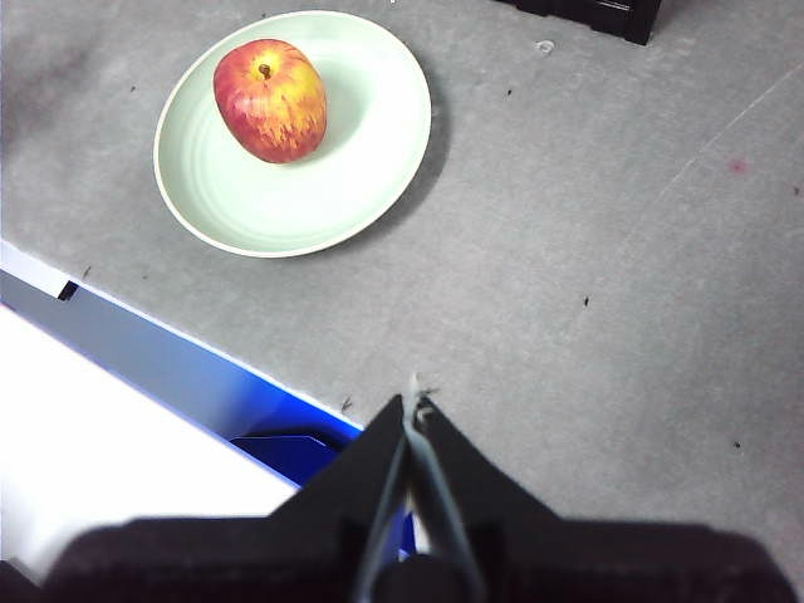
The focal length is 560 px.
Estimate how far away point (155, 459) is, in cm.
36.5
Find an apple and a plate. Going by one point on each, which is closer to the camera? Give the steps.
Apple: at (269, 87), depth ≈ 35.1 cm
Plate: at (249, 206), depth ≈ 40.2 cm
Compare the depths: 35.1 < 40.2
Closer to the camera: apple
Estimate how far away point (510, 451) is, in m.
0.330
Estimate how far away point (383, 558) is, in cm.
9.4
